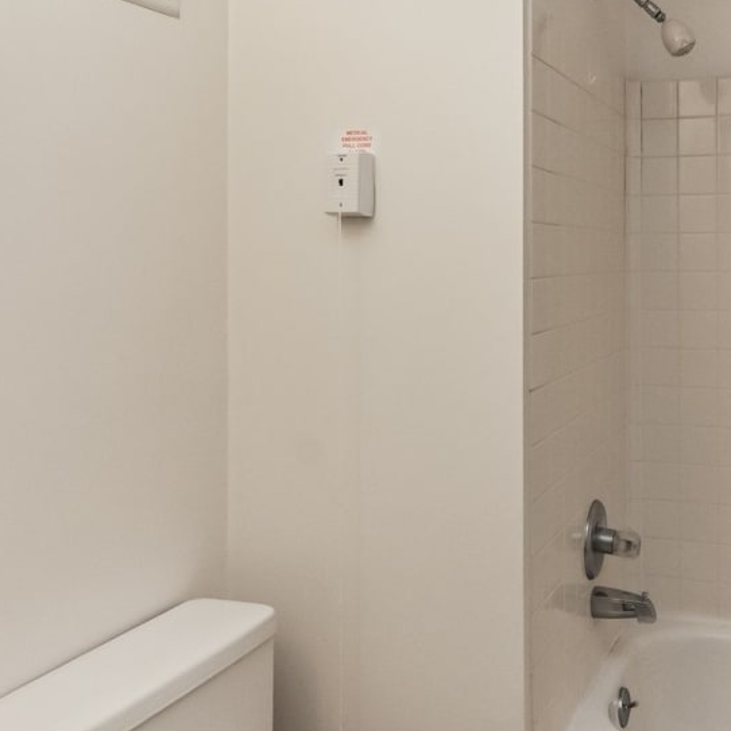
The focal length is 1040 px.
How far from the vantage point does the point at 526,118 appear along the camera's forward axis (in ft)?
5.81

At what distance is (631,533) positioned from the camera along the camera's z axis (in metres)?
2.32

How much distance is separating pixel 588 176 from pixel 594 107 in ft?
0.57

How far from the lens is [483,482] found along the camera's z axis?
1.83 metres

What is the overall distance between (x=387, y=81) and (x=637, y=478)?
4.45 ft

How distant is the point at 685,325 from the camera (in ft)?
8.61

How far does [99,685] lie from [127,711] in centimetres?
9

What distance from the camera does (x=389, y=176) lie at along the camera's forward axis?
1873 mm

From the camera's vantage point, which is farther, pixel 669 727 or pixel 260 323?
pixel 669 727

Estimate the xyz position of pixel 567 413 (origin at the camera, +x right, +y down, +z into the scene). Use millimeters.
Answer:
(408, 96, 2083)

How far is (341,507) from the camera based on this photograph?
6.41ft

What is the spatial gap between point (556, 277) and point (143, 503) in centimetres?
87

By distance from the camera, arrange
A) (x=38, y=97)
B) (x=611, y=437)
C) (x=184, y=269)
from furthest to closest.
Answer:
1. (x=611, y=437)
2. (x=184, y=269)
3. (x=38, y=97)

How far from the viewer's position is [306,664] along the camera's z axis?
200cm

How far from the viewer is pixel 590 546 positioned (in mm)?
2236

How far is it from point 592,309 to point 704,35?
2.75ft

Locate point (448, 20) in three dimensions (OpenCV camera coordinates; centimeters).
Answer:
(15, -61, 180)

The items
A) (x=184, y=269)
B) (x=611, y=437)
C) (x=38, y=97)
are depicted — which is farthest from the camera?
(x=611, y=437)

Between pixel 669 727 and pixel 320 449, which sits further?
pixel 669 727

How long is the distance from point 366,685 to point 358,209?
0.87 metres

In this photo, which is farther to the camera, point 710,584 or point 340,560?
point 710,584

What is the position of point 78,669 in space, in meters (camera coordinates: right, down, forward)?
(-0.42, 0.45, 1.59)

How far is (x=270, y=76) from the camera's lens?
1.96 metres
